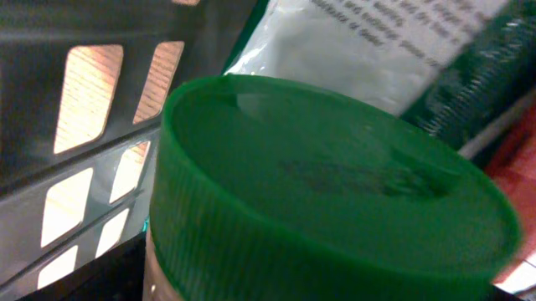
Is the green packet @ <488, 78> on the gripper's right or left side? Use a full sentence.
Relative to the end effector, the green packet @ <488, 78> falls on the right.
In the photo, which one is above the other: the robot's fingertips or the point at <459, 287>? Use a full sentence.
In the photo, the robot's fingertips are above the point at <459, 287>.
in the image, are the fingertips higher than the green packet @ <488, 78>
No.
